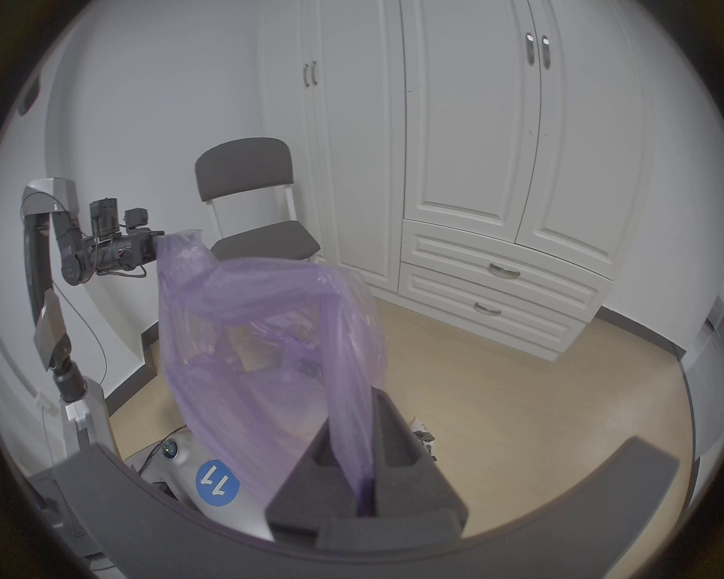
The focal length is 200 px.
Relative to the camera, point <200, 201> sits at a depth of 83.8 cm.
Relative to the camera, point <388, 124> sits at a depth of 53.2 cm.
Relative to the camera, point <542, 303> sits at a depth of 54.2 cm.
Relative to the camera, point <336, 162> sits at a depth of 71.6 cm.
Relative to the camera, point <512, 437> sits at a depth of 43.7 cm.
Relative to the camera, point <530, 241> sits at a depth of 49.0 cm.
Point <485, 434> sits 46.7 cm from the camera.
